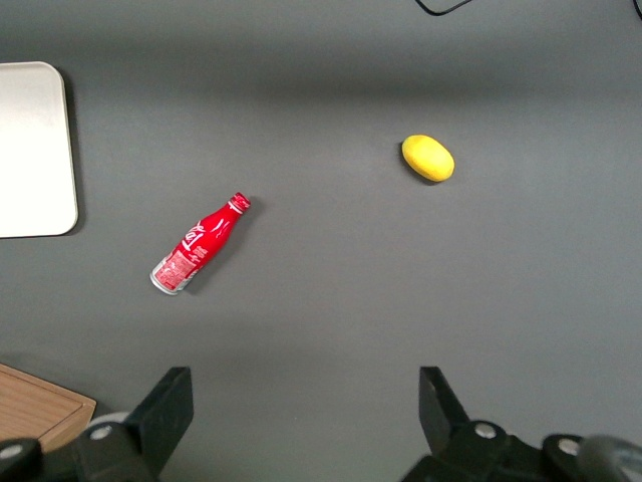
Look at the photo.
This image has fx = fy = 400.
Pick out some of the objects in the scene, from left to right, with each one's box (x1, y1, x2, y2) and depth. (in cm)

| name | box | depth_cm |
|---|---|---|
| red soda bottle | [150, 193, 251, 295] | 54.2 |
| yellow lemon | [402, 135, 454, 182] | 53.6 |

